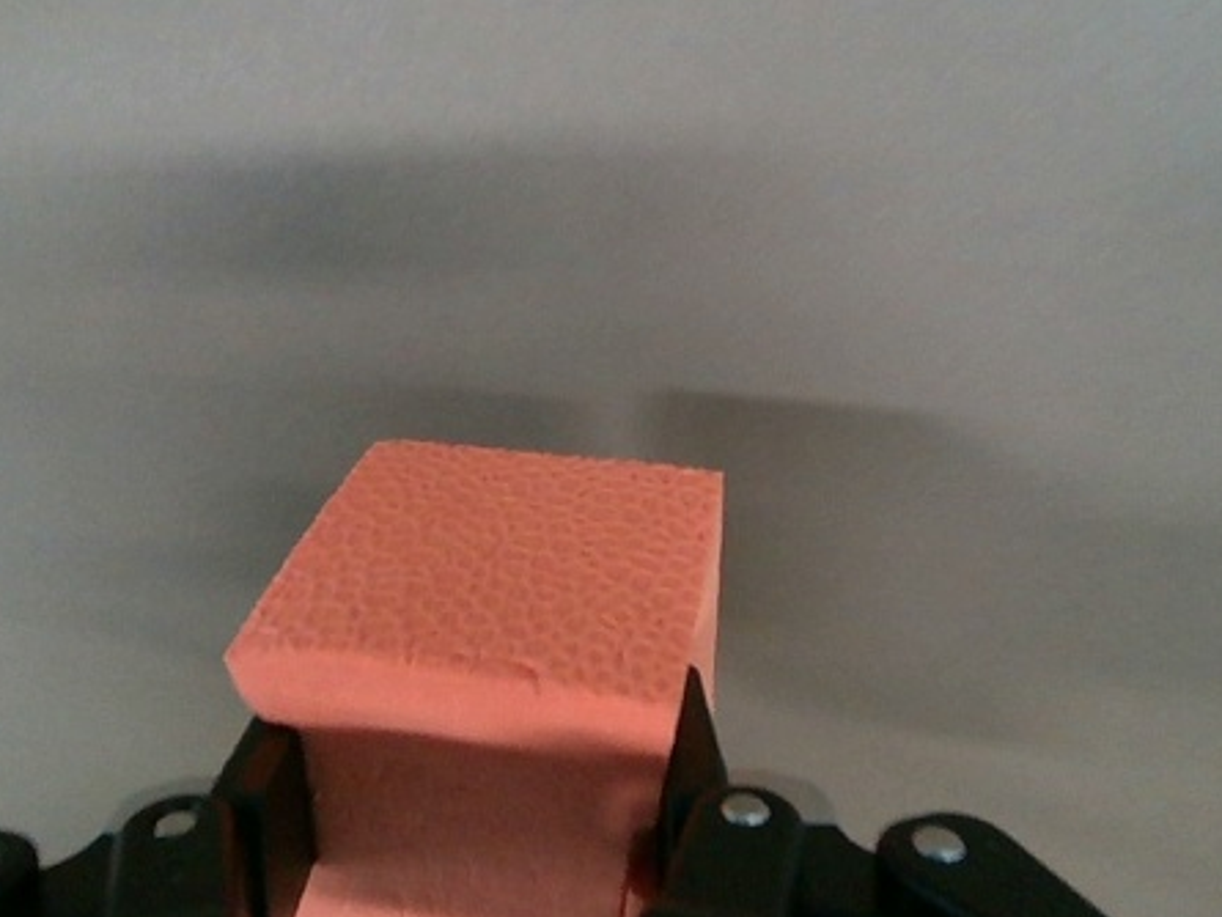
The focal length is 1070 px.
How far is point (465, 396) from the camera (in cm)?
25.0
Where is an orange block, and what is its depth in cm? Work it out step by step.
Location: (476, 641)
Edges: (256, 708), (670, 730)
Size in the image = sqrt((670 - 256)^2 + (730 - 708)^2) = 415 px
Actual size: about 5.3 cm
Distance from the camera = focal length * actual size / size in the image = 1070 * 5.3 / 415 = 13.7 cm
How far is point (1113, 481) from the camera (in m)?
0.21
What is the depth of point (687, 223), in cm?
22.4
